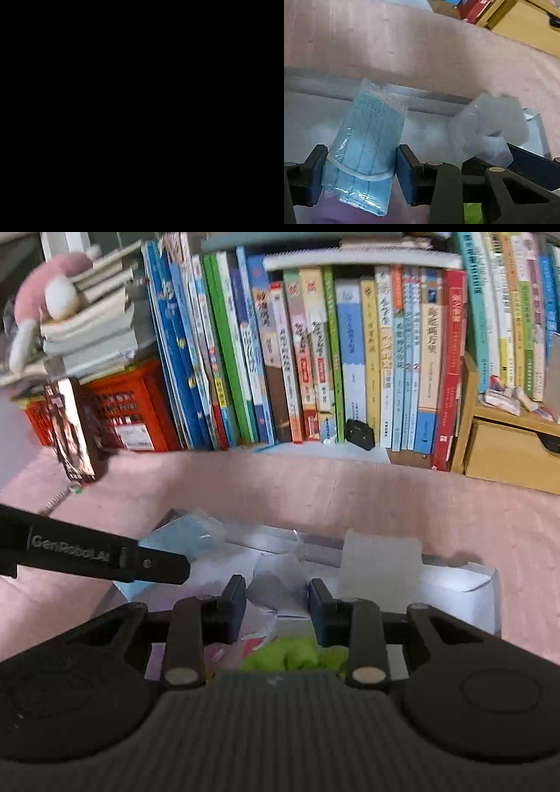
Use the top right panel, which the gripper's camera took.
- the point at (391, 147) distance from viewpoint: 151 mm
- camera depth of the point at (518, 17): 389 mm
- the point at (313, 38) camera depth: 261 mm
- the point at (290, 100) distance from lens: 216 mm
